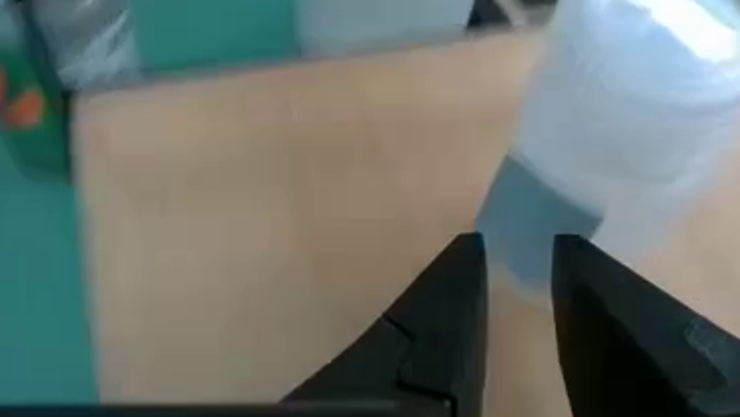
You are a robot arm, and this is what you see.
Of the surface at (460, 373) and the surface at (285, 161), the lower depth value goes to the surface at (460, 373).
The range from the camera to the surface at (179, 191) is 0.142m.
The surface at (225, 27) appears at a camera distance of 0.388m.
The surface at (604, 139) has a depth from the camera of 0.097m.
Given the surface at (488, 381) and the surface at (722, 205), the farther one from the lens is the surface at (722, 205).
